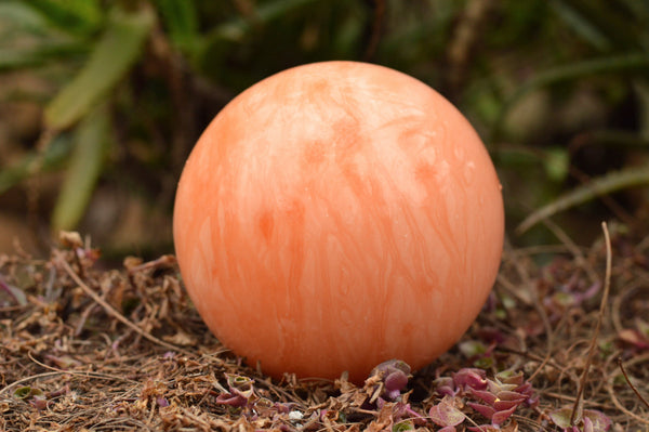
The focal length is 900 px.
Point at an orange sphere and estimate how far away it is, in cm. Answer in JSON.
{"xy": [339, 221], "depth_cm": 29.1}
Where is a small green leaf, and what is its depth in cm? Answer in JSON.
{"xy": [82, 170], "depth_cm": 48.8}
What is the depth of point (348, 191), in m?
0.291
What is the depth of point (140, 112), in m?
0.544
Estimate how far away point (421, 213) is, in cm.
29.4
